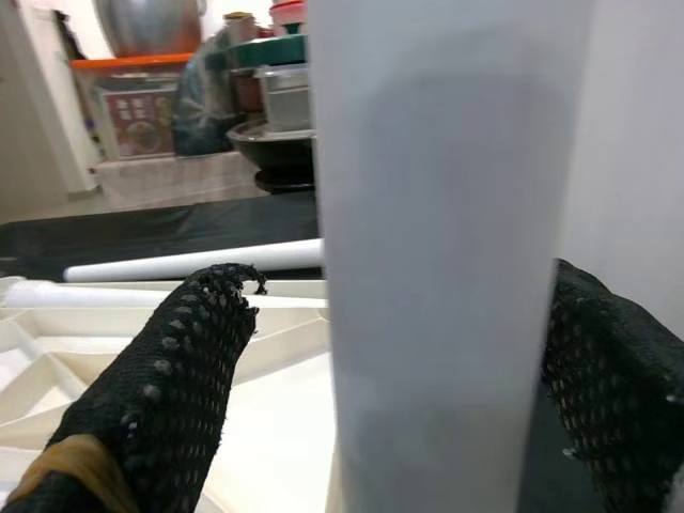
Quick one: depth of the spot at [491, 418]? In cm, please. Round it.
about 7 centimetres

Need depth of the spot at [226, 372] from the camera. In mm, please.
about 82 millimetres

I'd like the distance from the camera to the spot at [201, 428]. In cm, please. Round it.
about 7 centimetres

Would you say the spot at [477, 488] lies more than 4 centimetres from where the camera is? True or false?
true

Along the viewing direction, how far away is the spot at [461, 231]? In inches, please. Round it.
about 2 inches

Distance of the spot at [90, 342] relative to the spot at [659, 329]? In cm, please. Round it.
about 47 centimetres

